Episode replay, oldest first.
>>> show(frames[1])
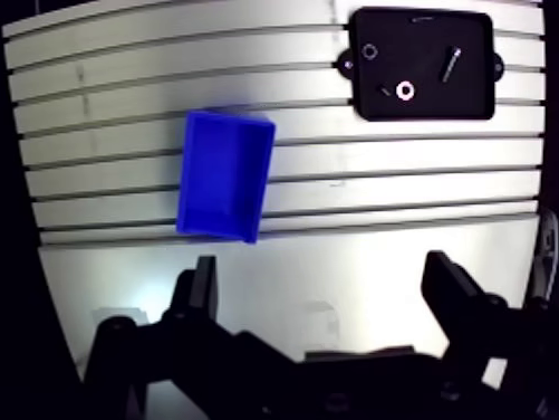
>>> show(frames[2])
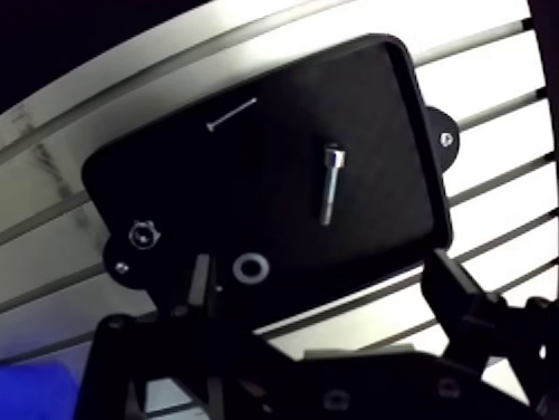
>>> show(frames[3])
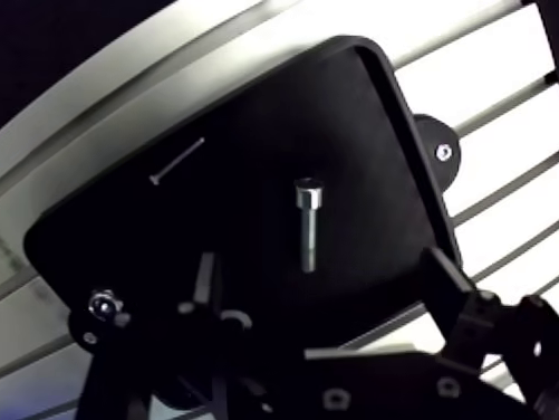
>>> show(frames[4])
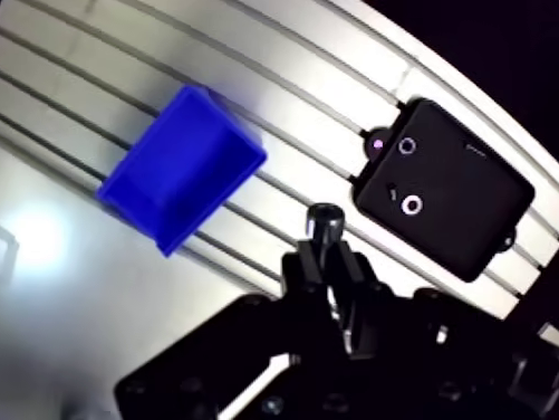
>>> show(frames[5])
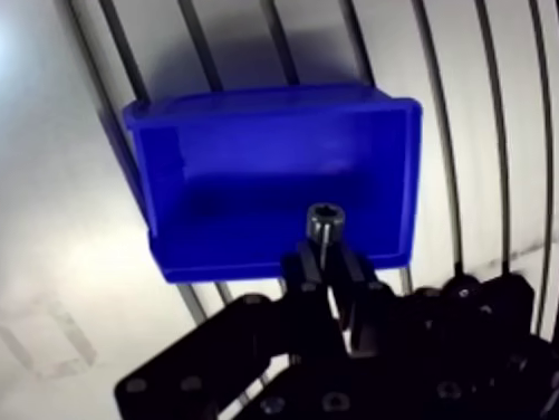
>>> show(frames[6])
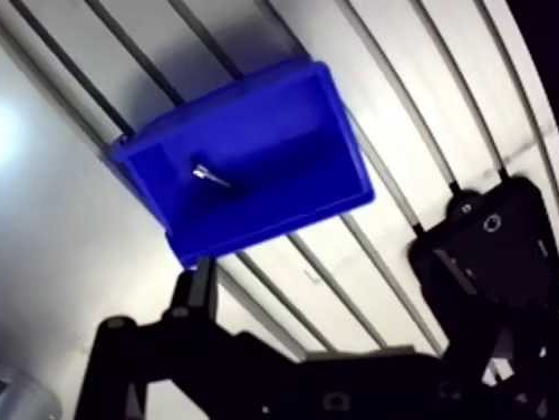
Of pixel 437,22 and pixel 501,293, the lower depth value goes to pixel 437,22.
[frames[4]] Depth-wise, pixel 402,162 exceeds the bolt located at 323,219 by 30 centimetres.
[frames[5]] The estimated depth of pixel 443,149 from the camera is 31 centimetres.
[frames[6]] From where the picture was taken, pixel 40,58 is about 30 centimetres away.
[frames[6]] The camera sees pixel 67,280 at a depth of 40 centimetres.
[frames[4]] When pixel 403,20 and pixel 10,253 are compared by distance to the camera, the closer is pixel 10,253.
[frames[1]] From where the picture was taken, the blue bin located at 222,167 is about 57 centimetres away.
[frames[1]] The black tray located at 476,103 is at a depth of 54 centimetres.
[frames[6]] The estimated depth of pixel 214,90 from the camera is 32 centimetres.
